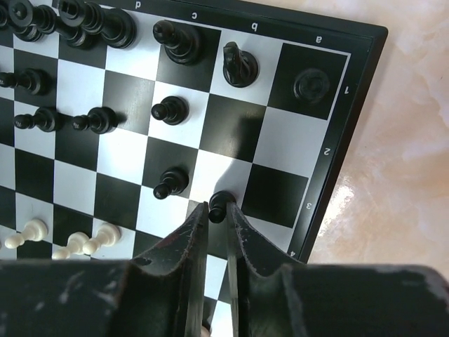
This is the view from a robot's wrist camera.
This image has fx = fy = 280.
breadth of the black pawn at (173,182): 0.015 m
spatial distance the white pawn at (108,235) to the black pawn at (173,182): 0.062 m
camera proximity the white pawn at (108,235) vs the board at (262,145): The board
